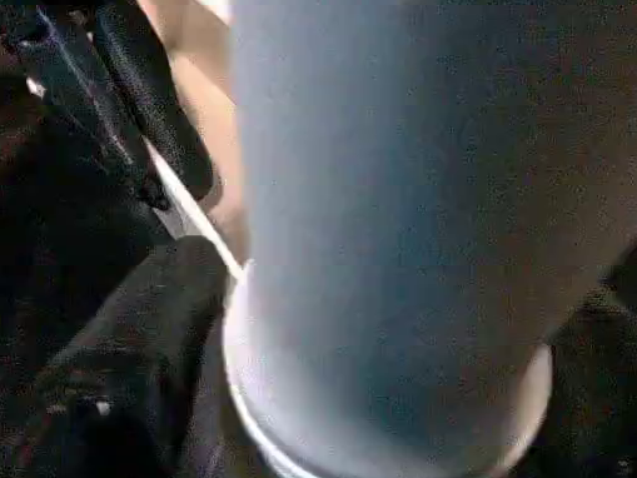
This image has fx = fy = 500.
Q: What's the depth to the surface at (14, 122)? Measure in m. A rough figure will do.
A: 0.21 m
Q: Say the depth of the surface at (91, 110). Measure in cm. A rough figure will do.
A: 16 cm
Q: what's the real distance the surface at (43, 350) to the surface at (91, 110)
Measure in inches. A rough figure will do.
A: 3 in
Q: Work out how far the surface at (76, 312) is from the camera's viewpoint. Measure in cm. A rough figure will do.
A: 15 cm
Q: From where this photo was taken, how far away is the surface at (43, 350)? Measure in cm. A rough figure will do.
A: 14 cm
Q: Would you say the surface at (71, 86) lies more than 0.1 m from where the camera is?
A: Yes
